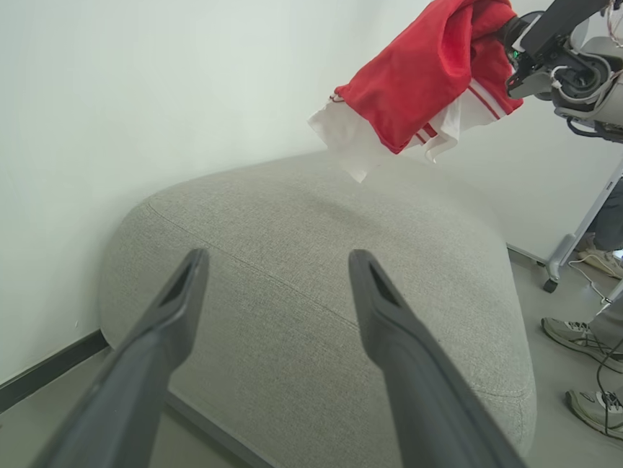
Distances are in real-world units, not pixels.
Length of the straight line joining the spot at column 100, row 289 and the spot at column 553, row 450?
approx 0.954 m
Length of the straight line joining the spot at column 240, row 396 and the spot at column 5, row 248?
approx 0.320 m
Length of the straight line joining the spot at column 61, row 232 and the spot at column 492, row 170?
approx 1.741 m
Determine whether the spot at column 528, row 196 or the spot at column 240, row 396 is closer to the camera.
Should be the spot at column 240, row 396.
